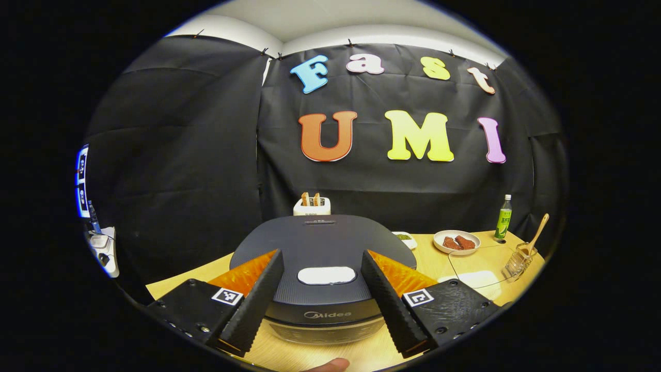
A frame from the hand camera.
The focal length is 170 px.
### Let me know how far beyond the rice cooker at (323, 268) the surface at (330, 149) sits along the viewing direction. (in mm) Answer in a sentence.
The surface at (330, 149) is more remote from the camera than the rice cooker at (323, 268) by 654 millimeters.

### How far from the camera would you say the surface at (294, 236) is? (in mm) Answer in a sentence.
The distance from the camera to the surface at (294, 236) is 207 millimeters.

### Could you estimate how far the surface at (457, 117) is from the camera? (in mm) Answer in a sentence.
From the look of it, the surface at (457, 117) is 593 millimeters from the camera.

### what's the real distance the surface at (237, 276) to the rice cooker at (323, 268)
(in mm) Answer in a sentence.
The distance of the surface at (237, 276) from the rice cooker at (323, 268) is about 80 millimeters.

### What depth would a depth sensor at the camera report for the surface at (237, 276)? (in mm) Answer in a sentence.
The camera is separated from the surface at (237, 276) by 89 millimeters.

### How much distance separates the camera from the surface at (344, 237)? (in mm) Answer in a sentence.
The surface at (344, 237) lies at roughly 204 millimeters from the camera.

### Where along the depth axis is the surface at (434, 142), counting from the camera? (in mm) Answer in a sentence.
Along the camera's viewing axis, the surface at (434, 142) is 656 millimeters out.

